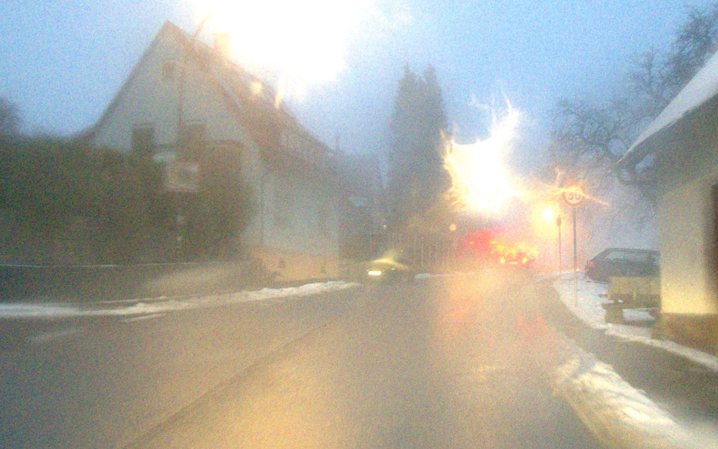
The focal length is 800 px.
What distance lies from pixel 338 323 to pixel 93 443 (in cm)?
960

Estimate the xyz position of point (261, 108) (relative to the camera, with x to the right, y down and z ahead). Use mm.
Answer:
(-4070, -4663, 34120)

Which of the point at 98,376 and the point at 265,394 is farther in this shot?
the point at 98,376

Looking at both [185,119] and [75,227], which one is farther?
[185,119]

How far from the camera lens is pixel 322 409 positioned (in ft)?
25.1

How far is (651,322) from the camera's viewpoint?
1501 centimetres

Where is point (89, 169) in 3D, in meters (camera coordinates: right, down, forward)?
(-6.25, -1.21, 18.97)

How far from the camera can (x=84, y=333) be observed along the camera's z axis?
13.8m

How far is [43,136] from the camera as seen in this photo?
61.3 feet

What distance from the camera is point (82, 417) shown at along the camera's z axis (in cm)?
721

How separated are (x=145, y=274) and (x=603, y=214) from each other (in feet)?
37.0

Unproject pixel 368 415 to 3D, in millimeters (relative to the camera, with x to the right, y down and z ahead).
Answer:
(91, 1704, 7466)

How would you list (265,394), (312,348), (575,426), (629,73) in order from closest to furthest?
(575,426)
(265,394)
(312,348)
(629,73)

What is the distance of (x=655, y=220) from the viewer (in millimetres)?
12451

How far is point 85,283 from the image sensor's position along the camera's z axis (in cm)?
1853

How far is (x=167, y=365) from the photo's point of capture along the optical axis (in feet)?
34.2

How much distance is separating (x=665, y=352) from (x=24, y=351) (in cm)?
899

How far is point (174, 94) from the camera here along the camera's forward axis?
33.4m

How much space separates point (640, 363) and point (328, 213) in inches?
1183

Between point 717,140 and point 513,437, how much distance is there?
19.2ft

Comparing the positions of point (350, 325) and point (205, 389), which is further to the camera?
point (350, 325)

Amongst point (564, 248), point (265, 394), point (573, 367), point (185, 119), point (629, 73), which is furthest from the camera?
point (185, 119)

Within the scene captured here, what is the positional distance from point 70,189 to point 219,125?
14766 millimetres
